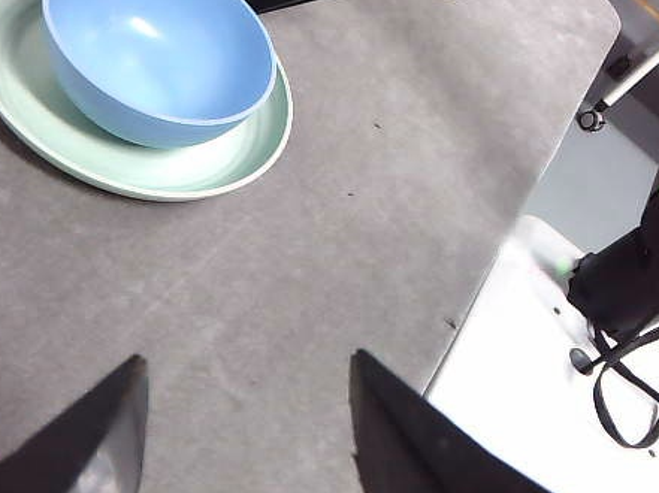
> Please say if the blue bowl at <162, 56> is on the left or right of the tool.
left
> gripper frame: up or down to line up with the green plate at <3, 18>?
up
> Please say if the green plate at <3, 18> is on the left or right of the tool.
left
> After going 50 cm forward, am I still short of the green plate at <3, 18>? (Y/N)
N
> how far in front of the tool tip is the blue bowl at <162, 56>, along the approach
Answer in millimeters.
350 mm
